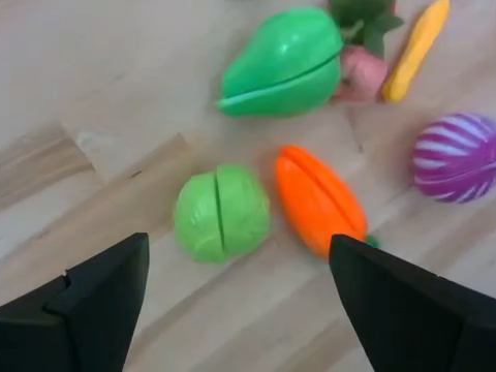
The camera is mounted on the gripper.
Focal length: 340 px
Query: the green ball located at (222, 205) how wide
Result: about 5.0 cm
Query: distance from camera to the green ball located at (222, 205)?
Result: about 15.9 cm
